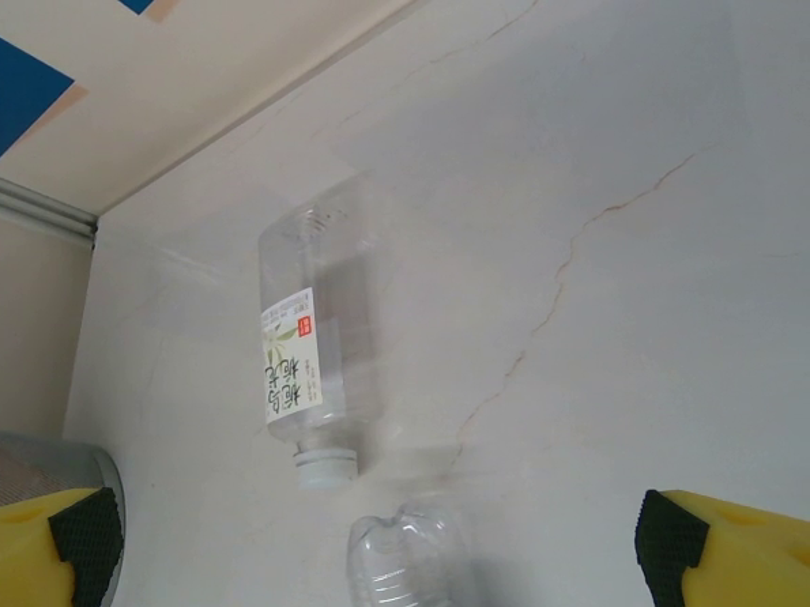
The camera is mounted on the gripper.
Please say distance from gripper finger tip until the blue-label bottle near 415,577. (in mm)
202
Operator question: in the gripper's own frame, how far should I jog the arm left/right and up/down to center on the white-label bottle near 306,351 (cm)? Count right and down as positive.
[-4.5, 9.7]
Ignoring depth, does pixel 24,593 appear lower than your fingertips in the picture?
yes
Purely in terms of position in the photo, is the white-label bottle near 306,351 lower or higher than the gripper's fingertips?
higher
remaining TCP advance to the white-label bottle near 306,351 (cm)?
23.0
